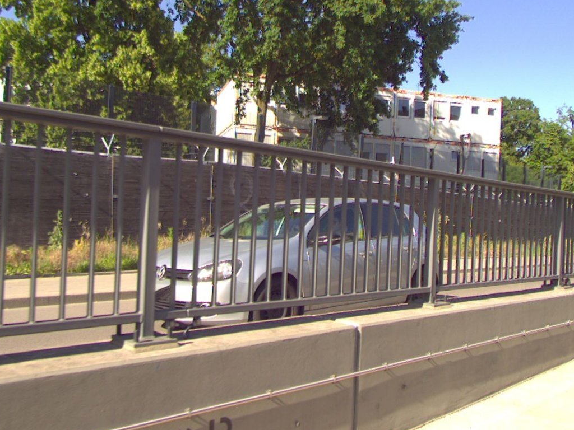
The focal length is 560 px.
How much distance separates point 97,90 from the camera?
32.3m

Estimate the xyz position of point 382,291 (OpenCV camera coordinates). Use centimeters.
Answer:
(110, 85, 652)

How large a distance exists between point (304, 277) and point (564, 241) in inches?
109

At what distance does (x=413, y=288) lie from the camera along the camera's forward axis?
22.8 ft

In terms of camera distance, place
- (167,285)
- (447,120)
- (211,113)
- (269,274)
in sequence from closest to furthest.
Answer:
(269,274)
(167,285)
(447,120)
(211,113)

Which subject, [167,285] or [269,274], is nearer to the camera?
[269,274]

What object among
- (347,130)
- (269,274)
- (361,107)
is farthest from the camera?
(347,130)

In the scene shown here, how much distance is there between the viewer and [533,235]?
5483mm

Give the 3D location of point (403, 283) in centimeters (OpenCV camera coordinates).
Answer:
(141, 80, 688)

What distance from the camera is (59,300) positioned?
745 centimetres

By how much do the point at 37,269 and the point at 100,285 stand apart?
1792mm

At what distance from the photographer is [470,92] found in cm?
3484

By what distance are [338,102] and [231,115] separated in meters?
6.27

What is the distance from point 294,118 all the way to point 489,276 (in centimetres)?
2737

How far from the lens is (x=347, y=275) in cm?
604

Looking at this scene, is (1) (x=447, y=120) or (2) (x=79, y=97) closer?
(2) (x=79, y=97)

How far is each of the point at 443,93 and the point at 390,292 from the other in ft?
98.6

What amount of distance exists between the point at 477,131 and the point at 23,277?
31.8 metres

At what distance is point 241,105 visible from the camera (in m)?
25.9

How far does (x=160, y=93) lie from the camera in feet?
116

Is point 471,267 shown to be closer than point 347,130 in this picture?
Yes

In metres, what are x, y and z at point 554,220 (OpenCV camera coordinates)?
(2.74, 0.05, 5.91)

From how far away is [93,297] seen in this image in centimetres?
777
